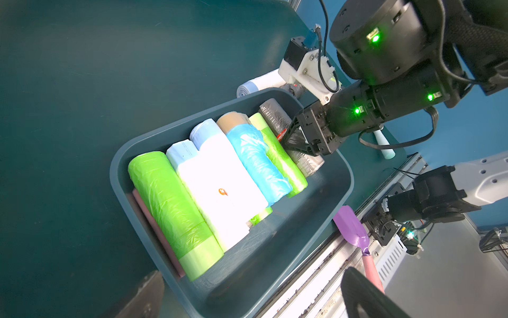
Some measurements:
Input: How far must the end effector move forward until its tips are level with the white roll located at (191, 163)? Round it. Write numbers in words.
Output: fifteen centimetres
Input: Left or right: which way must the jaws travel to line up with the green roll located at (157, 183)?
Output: left
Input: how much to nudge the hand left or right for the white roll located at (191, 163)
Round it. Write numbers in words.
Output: eight centimetres left
